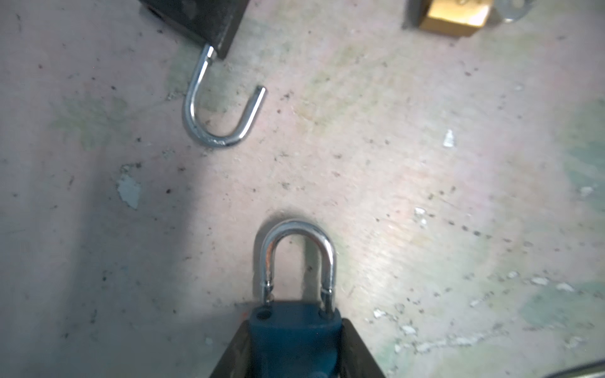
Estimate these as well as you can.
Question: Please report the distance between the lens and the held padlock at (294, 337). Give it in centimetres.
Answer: It's about 8.3 centimetres away.

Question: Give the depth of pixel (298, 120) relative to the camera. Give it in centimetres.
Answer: The depth is 8.7 centimetres.

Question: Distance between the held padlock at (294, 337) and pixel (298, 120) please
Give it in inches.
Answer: 3.2 inches or so.

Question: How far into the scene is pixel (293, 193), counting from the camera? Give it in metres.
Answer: It's about 0.091 metres away.

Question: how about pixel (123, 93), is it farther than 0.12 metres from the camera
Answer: no

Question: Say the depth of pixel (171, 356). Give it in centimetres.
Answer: Looks like 10.4 centimetres.

